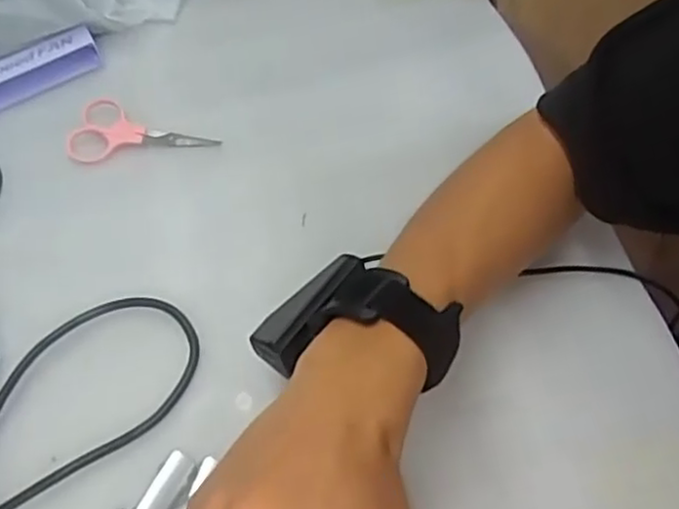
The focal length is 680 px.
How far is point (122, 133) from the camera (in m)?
0.496
